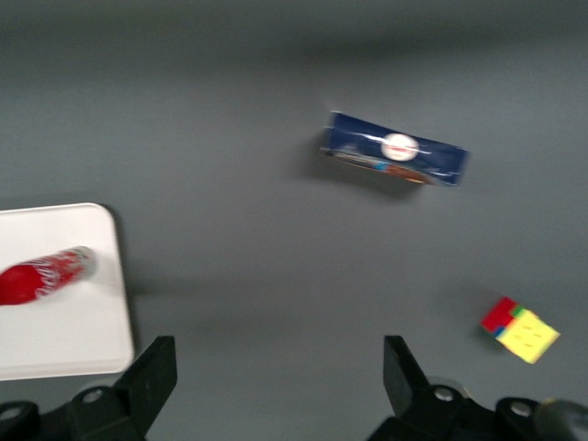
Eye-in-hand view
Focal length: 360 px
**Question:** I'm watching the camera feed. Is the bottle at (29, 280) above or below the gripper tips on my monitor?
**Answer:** In the frame, the bottle at (29, 280) is above the gripper tips.

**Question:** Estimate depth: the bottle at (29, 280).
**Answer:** Roughly 42.5 cm.

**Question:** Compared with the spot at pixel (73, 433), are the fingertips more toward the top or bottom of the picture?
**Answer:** The fingertips are closer to the top edge than the spot at pixel (73, 433).

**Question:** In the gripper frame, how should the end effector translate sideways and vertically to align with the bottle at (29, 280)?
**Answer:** The gripper should go 31.7 cm left and 5.4 cm down.

